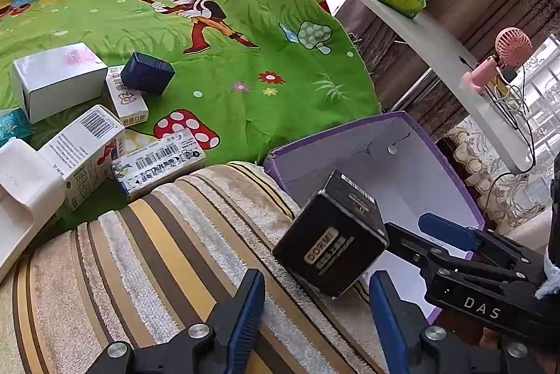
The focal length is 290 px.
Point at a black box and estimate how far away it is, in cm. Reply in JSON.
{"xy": [337, 237], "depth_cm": 11.8}
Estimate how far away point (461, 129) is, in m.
1.580
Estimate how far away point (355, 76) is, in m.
0.429
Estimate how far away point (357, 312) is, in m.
0.147
